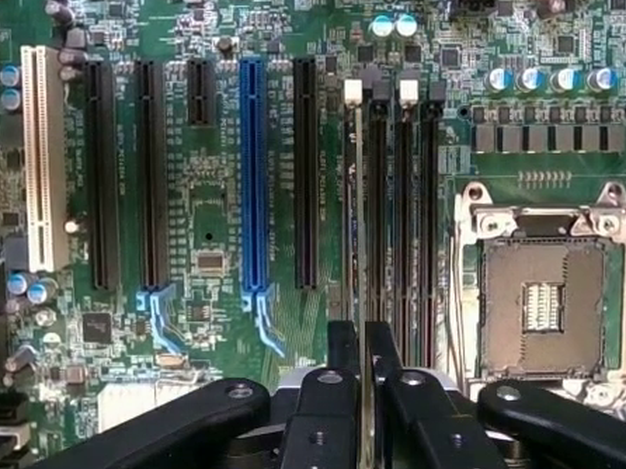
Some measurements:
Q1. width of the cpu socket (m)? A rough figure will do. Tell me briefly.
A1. Something like 0.05 m.

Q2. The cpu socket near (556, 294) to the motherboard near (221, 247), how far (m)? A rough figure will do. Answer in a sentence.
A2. I'd say 0.14 m.

